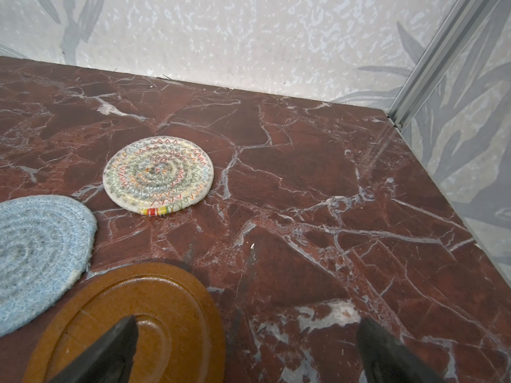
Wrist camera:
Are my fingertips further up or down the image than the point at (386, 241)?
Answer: down
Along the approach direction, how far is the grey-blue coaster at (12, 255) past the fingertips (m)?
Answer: approx. 0.068 meters
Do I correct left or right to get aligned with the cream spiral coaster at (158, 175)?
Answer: left
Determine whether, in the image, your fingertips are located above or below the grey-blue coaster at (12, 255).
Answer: below
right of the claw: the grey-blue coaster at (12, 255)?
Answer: no
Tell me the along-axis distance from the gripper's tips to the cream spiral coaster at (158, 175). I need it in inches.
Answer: approx. 6.0 inches
